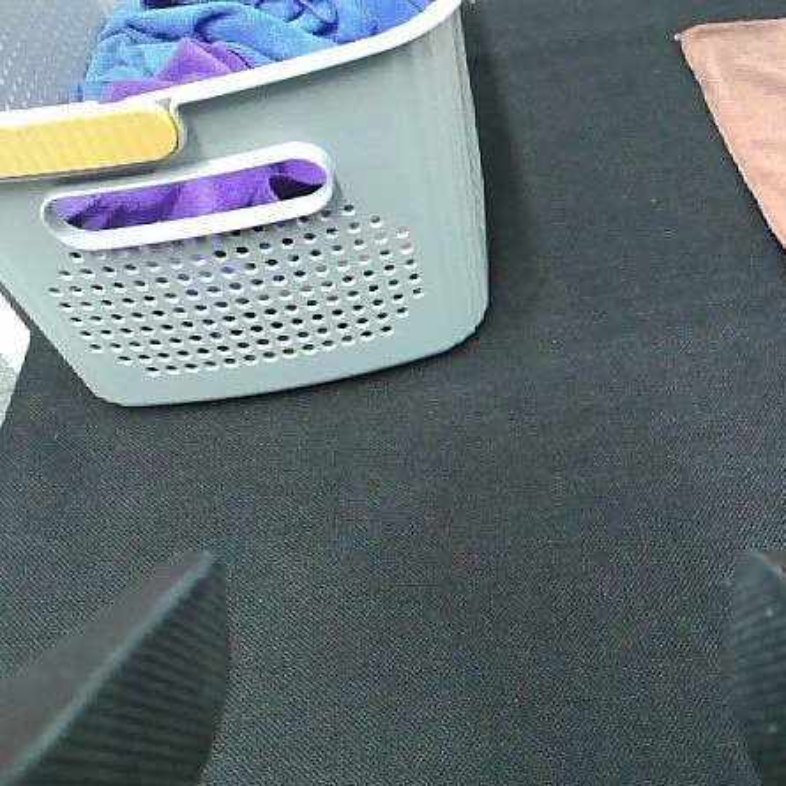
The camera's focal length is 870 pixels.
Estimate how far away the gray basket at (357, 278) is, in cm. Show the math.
Real size ~ 22.1 cm
Opposite edges: (27, 312), (477, 162)
Size in the image = sqrt((477 - 27)**2 + (312 - 162)**2) = 474 px
Depth = focal length * real size / size in the image = 870 * 22.1 / 474 = 40.6 cm
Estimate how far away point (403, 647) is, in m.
0.37
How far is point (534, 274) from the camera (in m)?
0.51
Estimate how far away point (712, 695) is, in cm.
34.6
